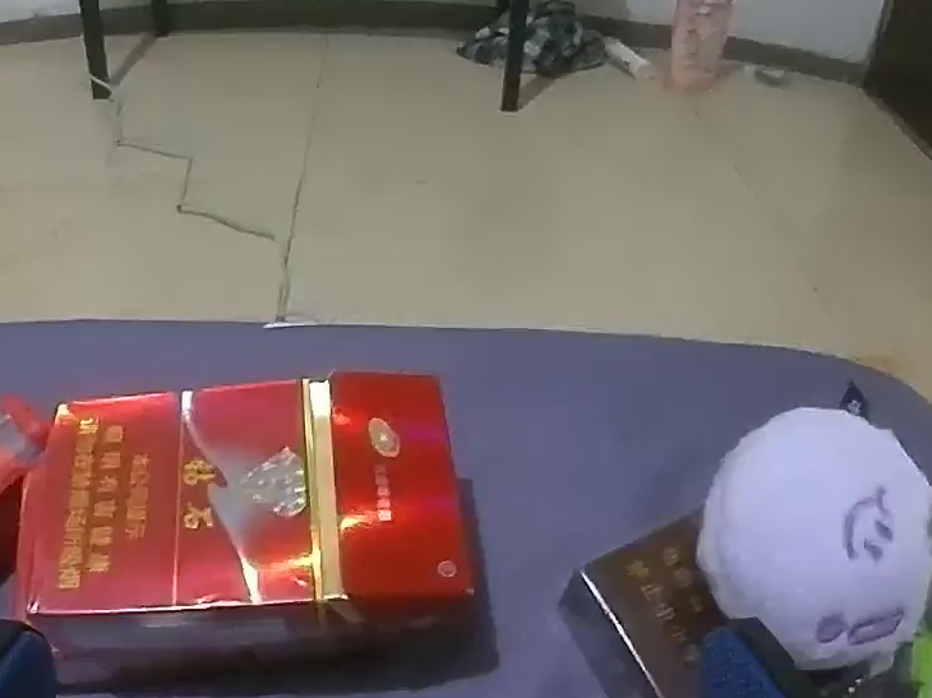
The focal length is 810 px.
In this image, the depth of the glossy red box @ (290, 514) is roughly 6.6 inches.
Measured across, the glossy red box @ (290, 514) comes to 2.5 inches.
